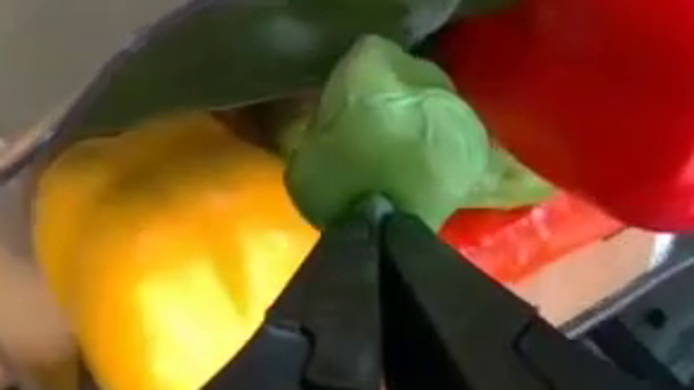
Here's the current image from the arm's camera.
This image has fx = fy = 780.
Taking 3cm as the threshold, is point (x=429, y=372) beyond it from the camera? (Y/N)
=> Y
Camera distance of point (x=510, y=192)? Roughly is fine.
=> I'd estimate 22cm.
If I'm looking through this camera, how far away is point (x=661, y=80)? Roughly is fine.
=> Its depth is about 14cm.
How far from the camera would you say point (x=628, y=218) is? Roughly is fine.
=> It's 16cm away.
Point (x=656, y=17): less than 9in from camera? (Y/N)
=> Y
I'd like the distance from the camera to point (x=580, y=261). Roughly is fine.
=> 42cm or so.
